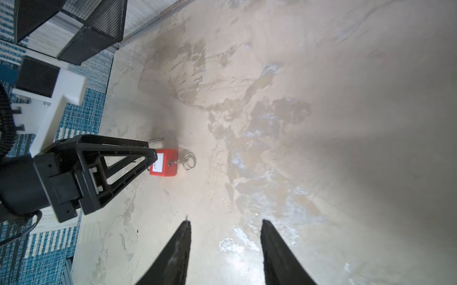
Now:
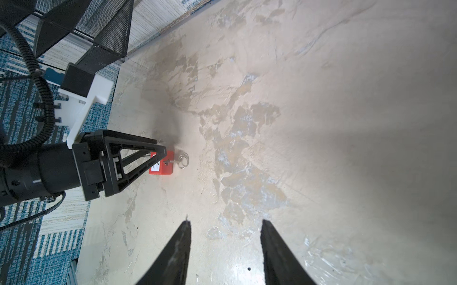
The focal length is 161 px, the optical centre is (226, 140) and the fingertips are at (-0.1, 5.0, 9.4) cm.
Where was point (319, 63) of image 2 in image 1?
[365, 51]
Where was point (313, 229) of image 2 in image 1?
[356, 253]
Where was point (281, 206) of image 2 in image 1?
[313, 222]
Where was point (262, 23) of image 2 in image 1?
[287, 3]
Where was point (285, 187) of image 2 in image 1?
[318, 199]
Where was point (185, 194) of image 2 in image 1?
[192, 199]
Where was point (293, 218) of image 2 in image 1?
[329, 238]
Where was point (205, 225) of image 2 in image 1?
[216, 236]
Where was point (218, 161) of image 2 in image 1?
[232, 164]
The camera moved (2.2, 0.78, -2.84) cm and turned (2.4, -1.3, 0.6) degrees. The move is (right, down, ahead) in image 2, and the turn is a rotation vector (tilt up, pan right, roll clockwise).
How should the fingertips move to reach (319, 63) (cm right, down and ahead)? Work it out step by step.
Same point in image 1: (365, 51)
Lens distortion: small
Corrected for the turn = (365, 51) rotated by (-2.4, 1.3, -0.6) degrees = (367, 57)
Shift in x = 367 - 319 = 48 px
Pixels from centre = 367 - 226 = 141 px
Depth = (focal length × move right - pixels from centre × move ahead) / shift = (161 × 2.2 - 141 × (-2.84)) / 48 = (354.2 - (-400.44)) / 48 = 754.64 / 48 = 15.7 cm
Right of the camera ≈ 9.1 cm
Down from the camera ≈ -7.1 cm
From the fingertips = (right, down, depth) - fingertips = (9.1, -7.1, 15.7) - (-0.1, 5.0, 9.4) = (9.2, -12.1, 6.3) cm
Between the fingers? no
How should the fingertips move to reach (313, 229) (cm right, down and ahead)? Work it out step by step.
Same point in image 1: (356, 253)
Lens distortion: small
Corrected for the turn = (356, 253) rotated by (-2.4, 1.3, -0.6) degrees = (368, 264)
Shift in x = 368 - 313 = 55 px
Pixels from centre = 368 - 226 = 142 px
Depth = (focal length × move right - pixels from centre × move ahead) / shift = (161 × 2.2 - 142 × (-2.84)) / 55 = (354.2 - (-403.28)) / 55 = 757.48 / 55 = 13.8 cm
Right of the camera ≈ 7.5 cm
Down from the camera ≈ 7.2 cm
From the fingertips = (right, down, depth) - fingertips = (7.5, 7.2, 13.8) - (-0.1, 5.0, 9.4) = (7.6, 2.2, 4.4) cm
Between the fingers? no
